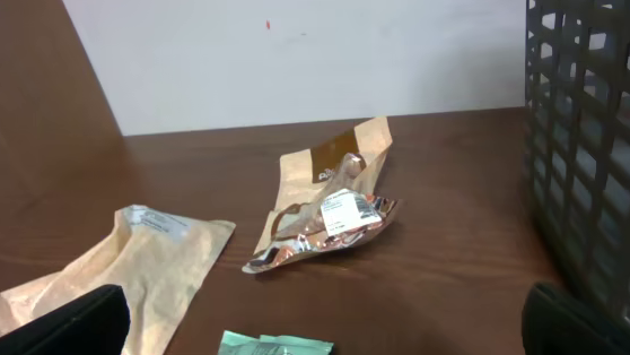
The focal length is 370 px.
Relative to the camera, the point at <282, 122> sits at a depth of 65.9 cm.
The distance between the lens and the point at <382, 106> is 61.4 cm.
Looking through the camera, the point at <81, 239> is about 44.4 cm away.
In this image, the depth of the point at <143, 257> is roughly 33.7 cm.
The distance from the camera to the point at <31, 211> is 52.3 cm.
